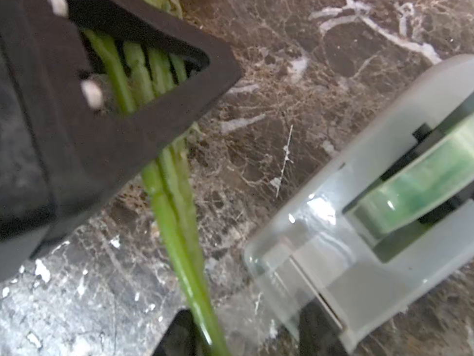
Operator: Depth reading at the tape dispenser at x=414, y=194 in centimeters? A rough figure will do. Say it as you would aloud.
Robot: ten centimetres
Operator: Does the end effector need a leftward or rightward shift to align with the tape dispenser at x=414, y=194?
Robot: right
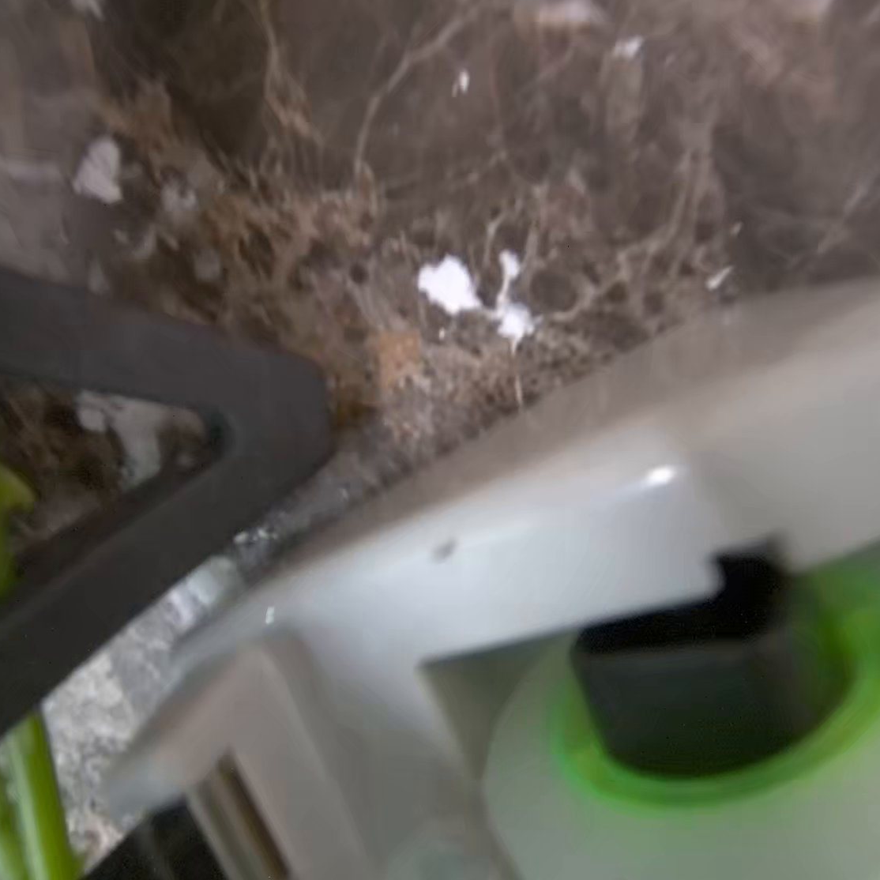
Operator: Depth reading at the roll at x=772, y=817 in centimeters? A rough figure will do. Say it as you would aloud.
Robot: five centimetres
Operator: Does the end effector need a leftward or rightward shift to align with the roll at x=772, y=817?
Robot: right
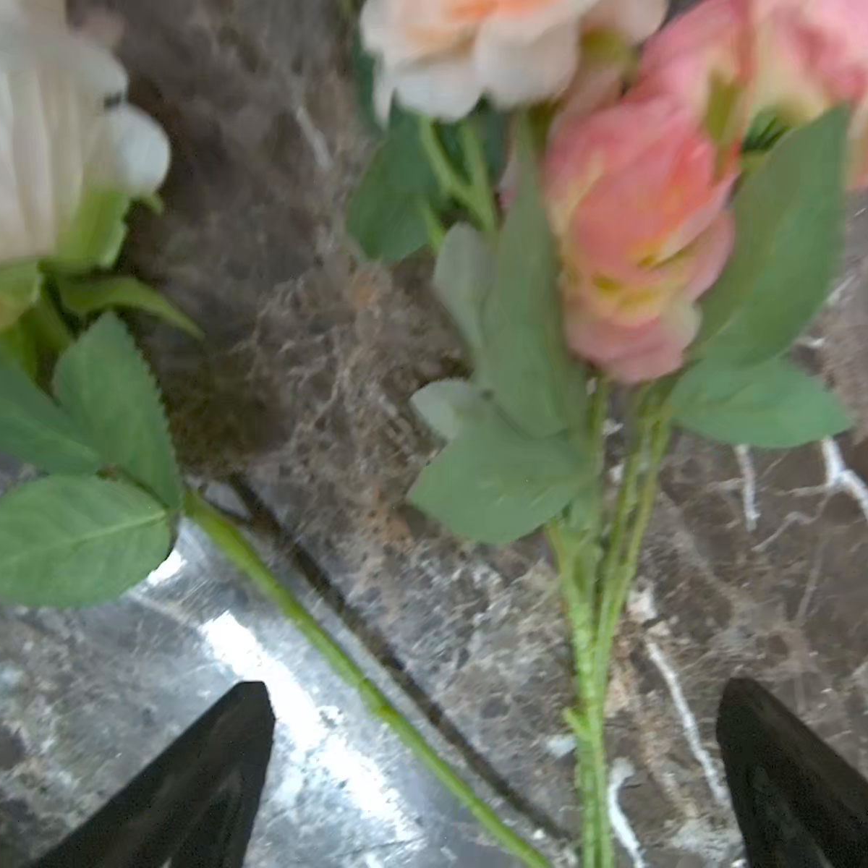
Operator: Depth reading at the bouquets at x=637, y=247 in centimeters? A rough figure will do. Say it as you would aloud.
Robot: eleven centimetres
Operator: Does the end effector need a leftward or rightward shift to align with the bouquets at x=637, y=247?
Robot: right
